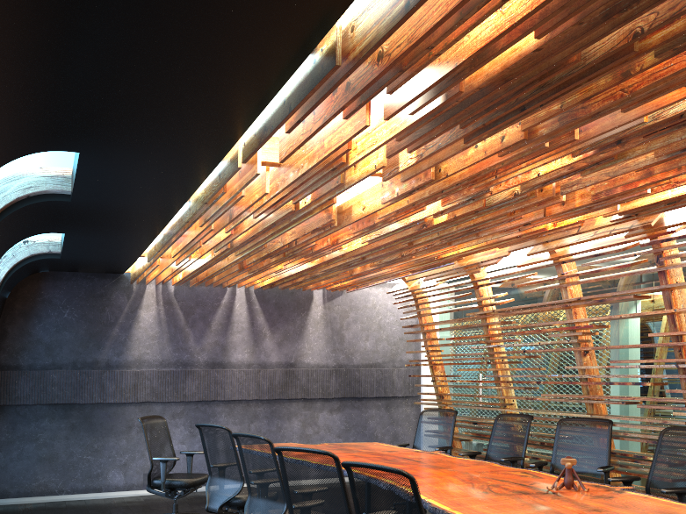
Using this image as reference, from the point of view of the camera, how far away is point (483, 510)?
4845 millimetres

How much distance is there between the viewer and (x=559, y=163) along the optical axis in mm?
4916

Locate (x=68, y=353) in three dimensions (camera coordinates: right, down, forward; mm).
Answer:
(-3755, 1307, 10782)

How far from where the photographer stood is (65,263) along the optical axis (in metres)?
9.95

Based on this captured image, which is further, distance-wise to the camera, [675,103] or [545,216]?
[545,216]

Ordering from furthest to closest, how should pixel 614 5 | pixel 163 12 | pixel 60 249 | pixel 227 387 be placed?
pixel 227 387, pixel 60 249, pixel 163 12, pixel 614 5

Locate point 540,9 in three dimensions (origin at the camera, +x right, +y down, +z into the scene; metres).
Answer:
(0.74, -0.93, 2.80)

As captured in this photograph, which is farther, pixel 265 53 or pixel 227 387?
pixel 227 387

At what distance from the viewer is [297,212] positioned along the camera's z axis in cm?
631

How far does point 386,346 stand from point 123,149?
815cm

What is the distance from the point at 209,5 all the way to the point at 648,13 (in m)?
1.77

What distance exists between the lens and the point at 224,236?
7.46 m

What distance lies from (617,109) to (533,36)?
91 centimetres

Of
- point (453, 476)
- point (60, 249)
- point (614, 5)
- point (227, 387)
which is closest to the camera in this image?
point (614, 5)

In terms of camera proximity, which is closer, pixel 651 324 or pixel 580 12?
pixel 580 12

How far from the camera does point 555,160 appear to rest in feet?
16.3

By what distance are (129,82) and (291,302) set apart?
834cm

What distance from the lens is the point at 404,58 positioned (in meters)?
3.33

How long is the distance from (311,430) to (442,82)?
9.01m

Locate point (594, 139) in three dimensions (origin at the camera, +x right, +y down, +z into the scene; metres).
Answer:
(1.45, -0.68, 4.39)

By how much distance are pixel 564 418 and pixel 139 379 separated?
19.8 feet

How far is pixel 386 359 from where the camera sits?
41.0 ft

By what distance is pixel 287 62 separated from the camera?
3.64m
